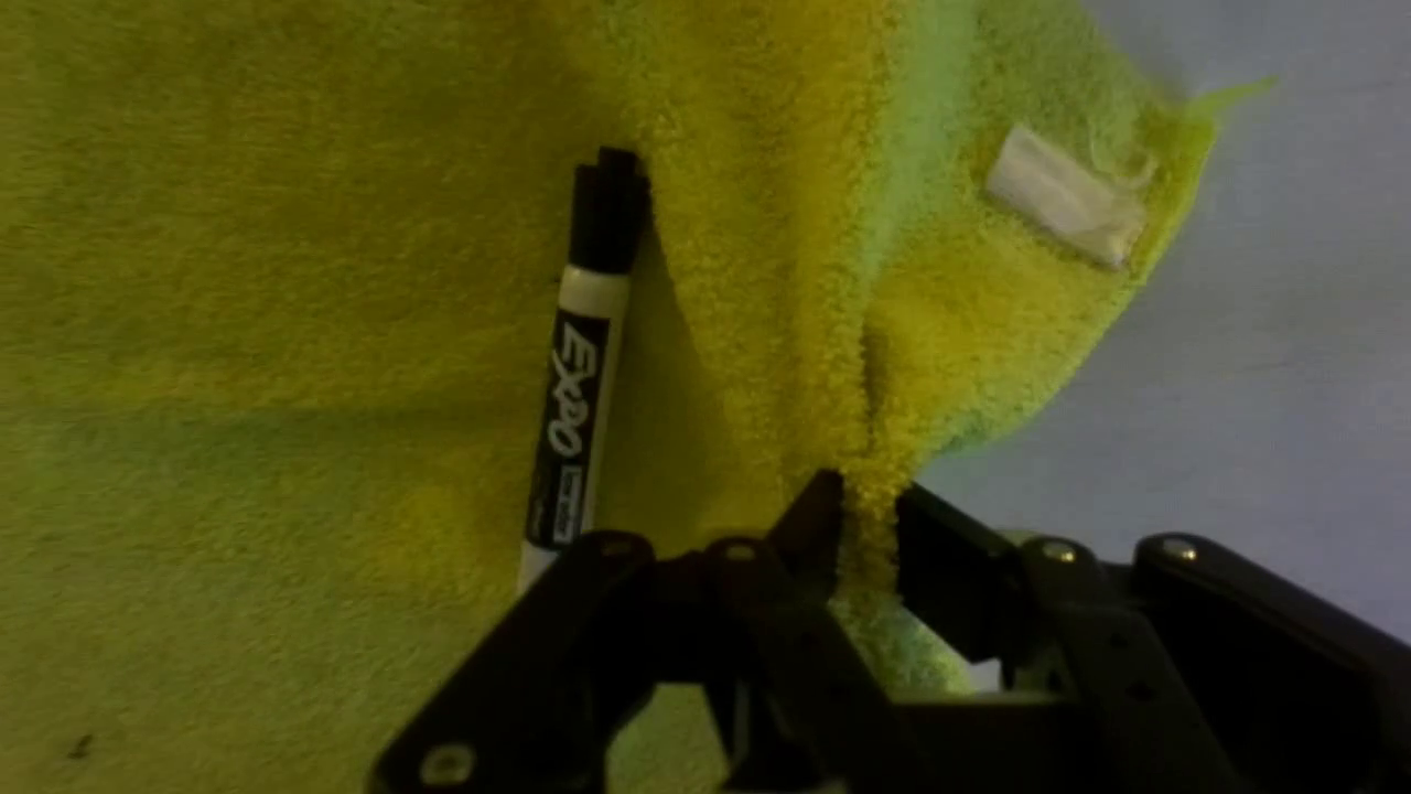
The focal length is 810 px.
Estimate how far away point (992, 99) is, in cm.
19.4
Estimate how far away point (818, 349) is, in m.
0.165
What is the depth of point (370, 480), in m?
0.235
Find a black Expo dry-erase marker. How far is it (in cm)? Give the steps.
Position in the image: (610, 189)
Edge pixels: (548, 367), (614, 377)
Size in pixels = √((614 − 548)² + (377 − 367)²) = 67 px
Actual size ≈ 1.7 cm
Depth = focal length × actual size ÷ size in pixels = 810 × 1.7 ÷ 67 = 20.6 cm
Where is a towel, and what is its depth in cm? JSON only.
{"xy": [287, 163], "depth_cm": 20.9}
